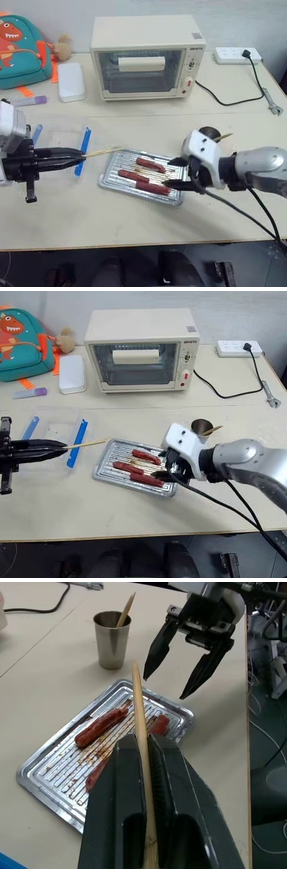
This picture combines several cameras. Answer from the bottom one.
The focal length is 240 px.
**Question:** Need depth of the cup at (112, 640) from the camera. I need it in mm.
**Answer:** Approx. 388 millimeters

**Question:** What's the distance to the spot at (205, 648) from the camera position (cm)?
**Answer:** Approx. 30.6 centimeters

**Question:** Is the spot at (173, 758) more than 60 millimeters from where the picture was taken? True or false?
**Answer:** True

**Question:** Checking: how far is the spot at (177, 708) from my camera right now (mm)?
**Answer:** Approx. 364 millimeters

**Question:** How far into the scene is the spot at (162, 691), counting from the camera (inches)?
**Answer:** Approx. 15.7 inches

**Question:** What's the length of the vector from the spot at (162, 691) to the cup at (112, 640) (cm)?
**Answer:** Approx. 11.8 centimeters

